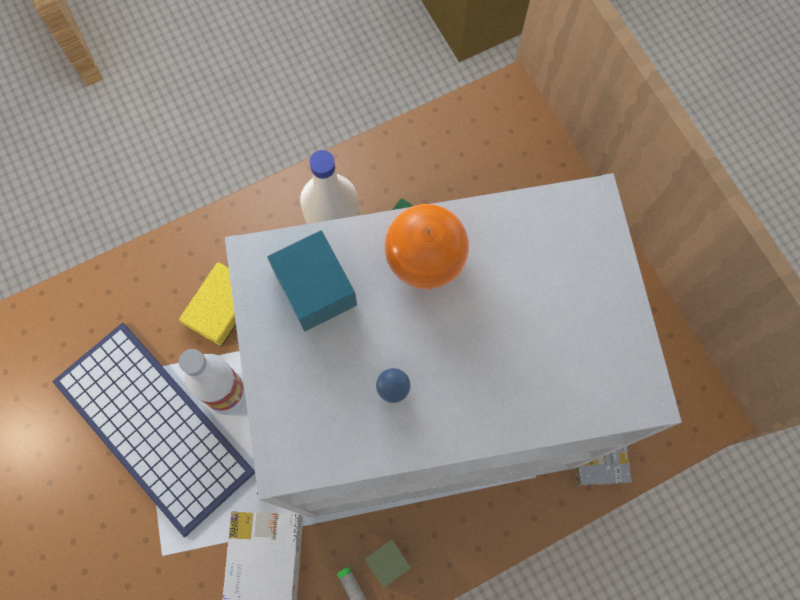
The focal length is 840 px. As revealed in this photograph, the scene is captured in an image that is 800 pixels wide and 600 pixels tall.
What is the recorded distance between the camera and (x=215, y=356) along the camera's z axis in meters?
1.098

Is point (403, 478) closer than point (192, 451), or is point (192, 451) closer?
point (403, 478)

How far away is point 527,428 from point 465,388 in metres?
0.065

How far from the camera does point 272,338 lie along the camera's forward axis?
30.43 inches

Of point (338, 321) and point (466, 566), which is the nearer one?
point (338, 321)

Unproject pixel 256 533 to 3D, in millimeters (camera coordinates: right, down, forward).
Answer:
(-191, 310, 1117)

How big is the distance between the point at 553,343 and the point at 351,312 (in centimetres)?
18.9

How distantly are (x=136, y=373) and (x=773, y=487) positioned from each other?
57.23 inches

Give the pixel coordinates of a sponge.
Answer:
[212, 307]

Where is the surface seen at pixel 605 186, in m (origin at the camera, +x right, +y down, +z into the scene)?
(0.200, -0.110, 0.818)

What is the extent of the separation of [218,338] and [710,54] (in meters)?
1.648

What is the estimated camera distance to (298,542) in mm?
1140

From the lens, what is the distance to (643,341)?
77.5cm

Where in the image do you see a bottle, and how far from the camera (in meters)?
(213,381), 1.068 meters

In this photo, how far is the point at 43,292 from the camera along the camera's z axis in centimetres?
127.4

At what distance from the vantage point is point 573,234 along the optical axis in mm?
804

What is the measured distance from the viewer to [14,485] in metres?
1.193

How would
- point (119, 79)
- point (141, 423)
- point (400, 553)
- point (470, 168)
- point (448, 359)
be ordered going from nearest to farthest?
1. point (448, 359)
2. point (400, 553)
3. point (141, 423)
4. point (470, 168)
5. point (119, 79)

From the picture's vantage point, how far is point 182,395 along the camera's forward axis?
1.217 meters
